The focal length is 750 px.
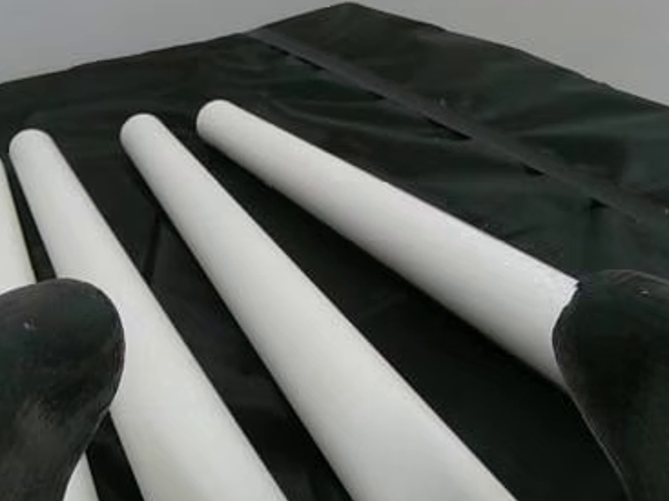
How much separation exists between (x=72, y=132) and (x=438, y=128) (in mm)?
203

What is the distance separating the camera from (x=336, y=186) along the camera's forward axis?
29.9cm

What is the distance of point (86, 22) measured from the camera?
0.485 metres

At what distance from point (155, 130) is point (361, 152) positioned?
105 millimetres

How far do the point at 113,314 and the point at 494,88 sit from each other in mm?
390

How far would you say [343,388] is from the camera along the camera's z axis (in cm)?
20.3

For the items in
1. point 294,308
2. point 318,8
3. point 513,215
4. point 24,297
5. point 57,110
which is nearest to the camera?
point 24,297

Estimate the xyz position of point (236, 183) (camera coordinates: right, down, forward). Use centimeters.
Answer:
(-4.8, -3.3, 36.0)

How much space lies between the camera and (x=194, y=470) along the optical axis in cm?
18.0

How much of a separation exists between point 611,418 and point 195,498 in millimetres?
114

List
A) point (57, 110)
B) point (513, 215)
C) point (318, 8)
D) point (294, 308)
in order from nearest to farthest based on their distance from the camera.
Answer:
1. point (294, 308)
2. point (513, 215)
3. point (57, 110)
4. point (318, 8)

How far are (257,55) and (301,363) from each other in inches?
12.94

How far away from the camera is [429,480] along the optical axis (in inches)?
6.80

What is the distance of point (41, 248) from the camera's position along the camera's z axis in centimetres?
31.3

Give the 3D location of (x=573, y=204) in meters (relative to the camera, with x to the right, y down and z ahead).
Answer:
(0.103, -0.020, 0.331)

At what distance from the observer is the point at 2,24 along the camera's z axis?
453mm

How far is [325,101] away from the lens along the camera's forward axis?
431mm

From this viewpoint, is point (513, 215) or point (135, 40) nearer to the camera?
point (513, 215)

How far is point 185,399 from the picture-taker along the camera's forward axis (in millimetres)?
202

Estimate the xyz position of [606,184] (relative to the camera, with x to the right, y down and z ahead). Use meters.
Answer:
(0.122, -0.030, 0.345)

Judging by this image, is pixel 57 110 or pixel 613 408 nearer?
pixel 613 408

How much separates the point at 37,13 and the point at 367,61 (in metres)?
0.214

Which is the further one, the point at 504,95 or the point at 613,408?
the point at 504,95
